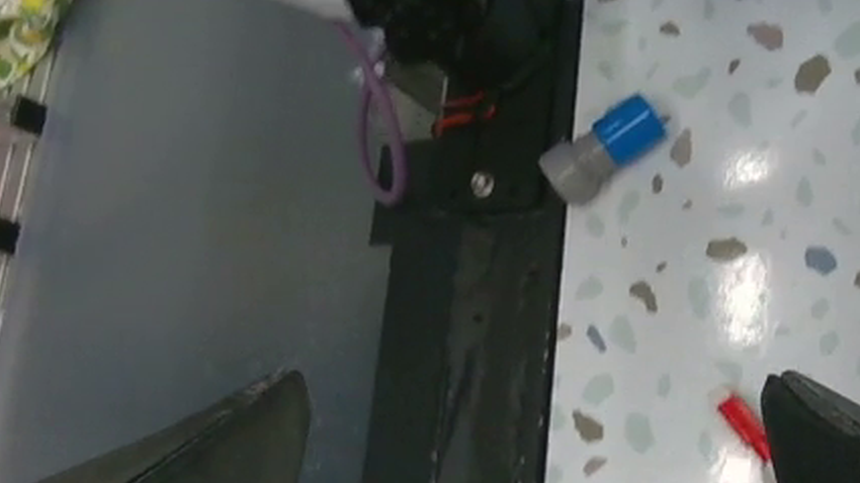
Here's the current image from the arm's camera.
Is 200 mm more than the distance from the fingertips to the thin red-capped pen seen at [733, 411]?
no
